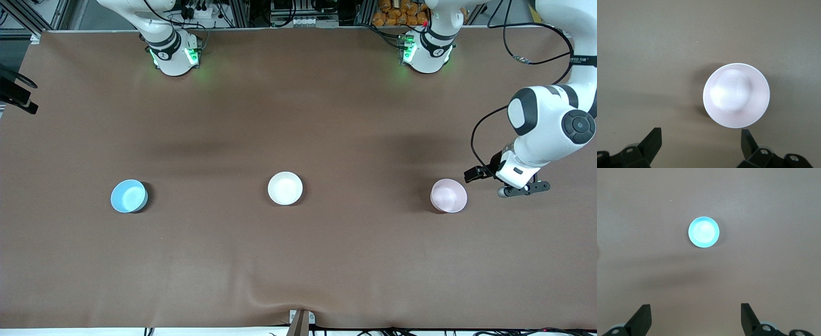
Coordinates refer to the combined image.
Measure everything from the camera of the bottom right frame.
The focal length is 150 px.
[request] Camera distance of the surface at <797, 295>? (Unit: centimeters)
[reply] 67.9 centimeters
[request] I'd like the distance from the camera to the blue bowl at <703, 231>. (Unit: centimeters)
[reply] 62.1 centimeters
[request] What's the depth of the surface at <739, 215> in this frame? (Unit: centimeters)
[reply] 62.7 centimeters
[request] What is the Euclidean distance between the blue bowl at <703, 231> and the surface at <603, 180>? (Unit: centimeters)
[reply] 45.5 centimeters
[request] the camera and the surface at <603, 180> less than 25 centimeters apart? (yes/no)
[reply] no
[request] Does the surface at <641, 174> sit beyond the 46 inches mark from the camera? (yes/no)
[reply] no
